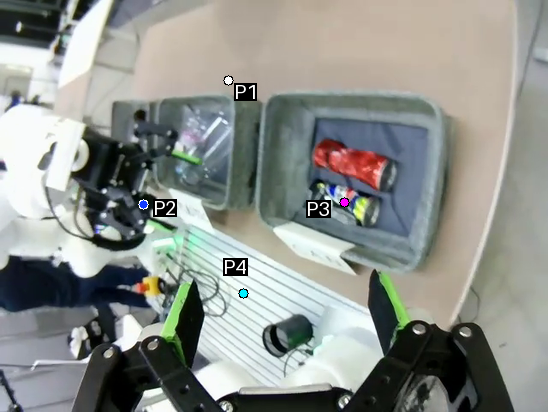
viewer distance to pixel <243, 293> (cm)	89
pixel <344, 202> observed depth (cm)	47
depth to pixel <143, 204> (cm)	39
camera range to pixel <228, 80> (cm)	71
